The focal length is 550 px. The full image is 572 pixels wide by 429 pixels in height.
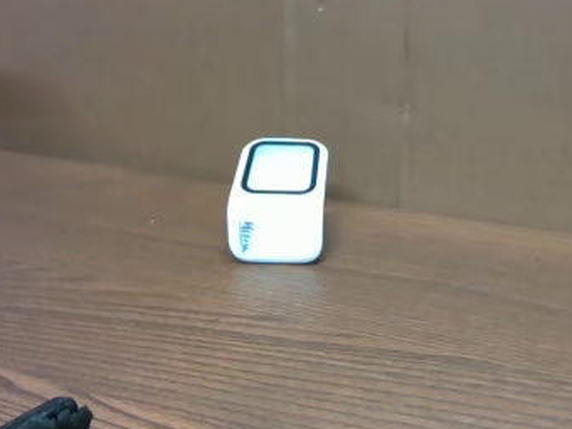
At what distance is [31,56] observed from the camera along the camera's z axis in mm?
827

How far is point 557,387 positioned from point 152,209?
1.576 feet

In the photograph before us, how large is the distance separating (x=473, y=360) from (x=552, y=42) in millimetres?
331

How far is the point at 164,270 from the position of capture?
20.92 inches

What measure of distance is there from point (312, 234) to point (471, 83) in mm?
237

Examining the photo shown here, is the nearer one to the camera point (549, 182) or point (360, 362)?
point (360, 362)

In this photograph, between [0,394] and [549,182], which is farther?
[549,182]

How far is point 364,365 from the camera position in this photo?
387mm

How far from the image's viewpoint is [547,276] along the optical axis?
0.487 metres

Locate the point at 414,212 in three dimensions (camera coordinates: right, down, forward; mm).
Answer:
(153, -2, 632)

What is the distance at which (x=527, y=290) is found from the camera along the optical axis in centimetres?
46.7

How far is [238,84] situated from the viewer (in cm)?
68.7

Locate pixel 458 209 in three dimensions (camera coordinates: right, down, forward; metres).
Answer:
(0.202, -0.006, 0.618)

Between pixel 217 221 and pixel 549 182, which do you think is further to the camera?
pixel 217 221

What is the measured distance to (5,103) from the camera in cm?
88.6

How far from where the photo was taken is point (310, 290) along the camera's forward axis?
487 millimetres

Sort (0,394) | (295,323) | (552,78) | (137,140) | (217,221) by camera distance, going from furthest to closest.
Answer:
(137,140) → (217,221) → (552,78) → (295,323) → (0,394)

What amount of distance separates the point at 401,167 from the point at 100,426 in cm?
41.6

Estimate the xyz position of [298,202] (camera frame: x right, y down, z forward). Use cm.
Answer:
(1.4, -1.1, 51.5)

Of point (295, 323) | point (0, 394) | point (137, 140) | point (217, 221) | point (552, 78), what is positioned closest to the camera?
point (0, 394)

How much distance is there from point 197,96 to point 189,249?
0.242 meters

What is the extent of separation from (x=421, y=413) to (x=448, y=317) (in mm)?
115

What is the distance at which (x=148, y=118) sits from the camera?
771 millimetres
